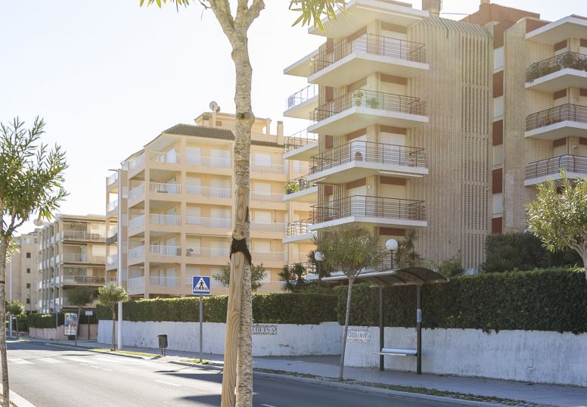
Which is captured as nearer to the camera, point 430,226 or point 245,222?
point 245,222

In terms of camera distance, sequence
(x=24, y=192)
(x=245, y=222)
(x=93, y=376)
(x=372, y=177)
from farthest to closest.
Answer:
(x=372, y=177) > (x=93, y=376) > (x=24, y=192) > (x=245, y=222)

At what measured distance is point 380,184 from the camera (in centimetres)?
4248

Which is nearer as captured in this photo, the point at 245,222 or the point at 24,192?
the point at 245,222

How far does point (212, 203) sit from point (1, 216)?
175ft

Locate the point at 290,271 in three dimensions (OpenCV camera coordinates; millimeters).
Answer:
(-185, 3657, 41103)

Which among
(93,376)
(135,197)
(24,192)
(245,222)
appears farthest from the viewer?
(135,197)

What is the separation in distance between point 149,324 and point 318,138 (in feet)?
53.4

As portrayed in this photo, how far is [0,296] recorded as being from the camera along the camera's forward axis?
16990 millimetres

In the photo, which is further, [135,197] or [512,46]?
[135,197]

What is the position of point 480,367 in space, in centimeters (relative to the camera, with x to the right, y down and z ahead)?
(525, 459, 2112)

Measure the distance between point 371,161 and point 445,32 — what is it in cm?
932

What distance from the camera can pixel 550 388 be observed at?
17.7 metres

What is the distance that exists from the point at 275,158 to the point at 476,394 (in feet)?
180

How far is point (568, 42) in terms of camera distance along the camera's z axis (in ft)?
143

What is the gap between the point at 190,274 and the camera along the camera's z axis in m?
64.4

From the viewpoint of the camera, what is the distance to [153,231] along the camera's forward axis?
6497 cm

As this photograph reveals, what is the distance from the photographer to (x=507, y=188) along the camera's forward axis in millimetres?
43057

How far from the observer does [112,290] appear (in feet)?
176

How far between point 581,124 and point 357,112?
1213cm

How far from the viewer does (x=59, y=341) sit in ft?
207

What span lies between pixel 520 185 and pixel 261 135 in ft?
119

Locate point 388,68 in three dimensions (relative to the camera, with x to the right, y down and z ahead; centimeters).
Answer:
(521, -737, 4247)
